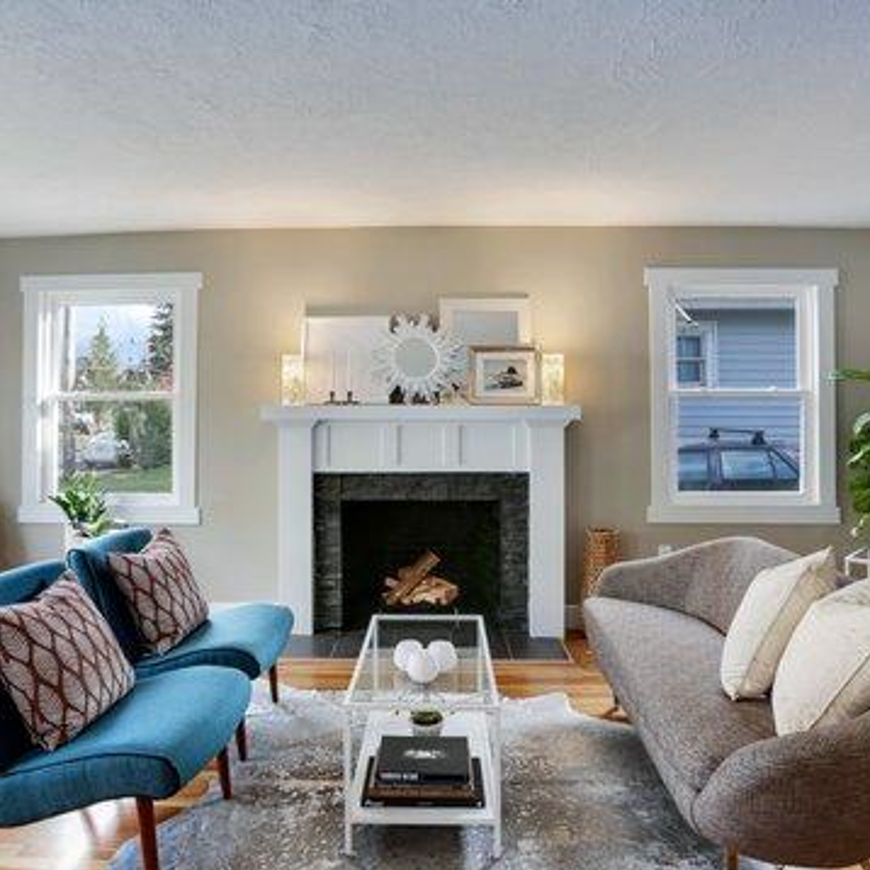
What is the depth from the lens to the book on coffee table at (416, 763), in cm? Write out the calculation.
Opposite edges: (374, 760), (471, 760)
Real span across the line of sight ≈ 28.6 cm
Span in the image = 471 − 374 = 97 px
Focal length ≈ 740 px
Distance = focal length × real span ÷ span in the image = 740 × 28.6 ÷ 97 = 218.2 cm
